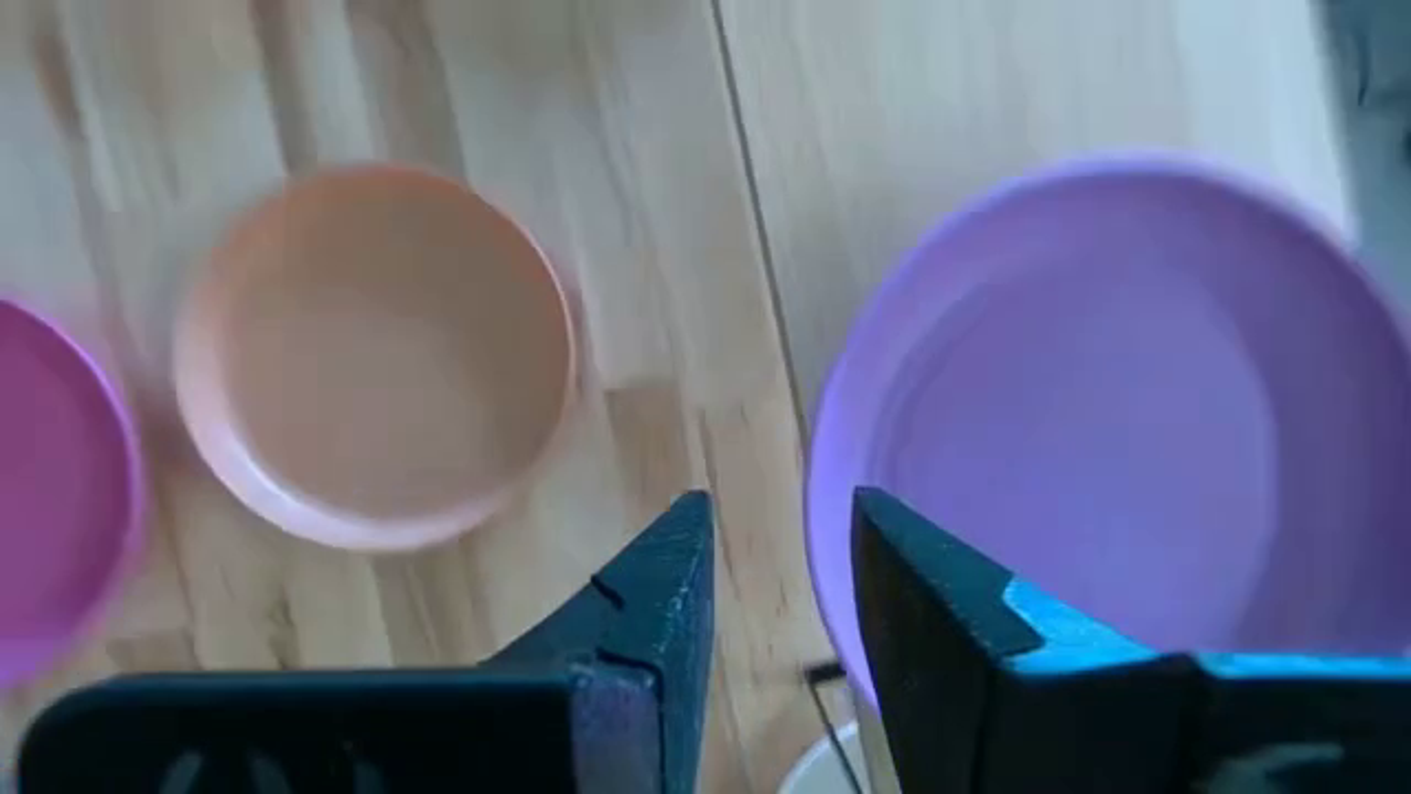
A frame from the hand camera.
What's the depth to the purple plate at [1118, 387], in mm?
232 mm

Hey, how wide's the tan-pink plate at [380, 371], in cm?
18.1 cm

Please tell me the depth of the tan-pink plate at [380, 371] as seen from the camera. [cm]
35.7 cm

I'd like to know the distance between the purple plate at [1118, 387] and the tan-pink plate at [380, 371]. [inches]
12.8 in

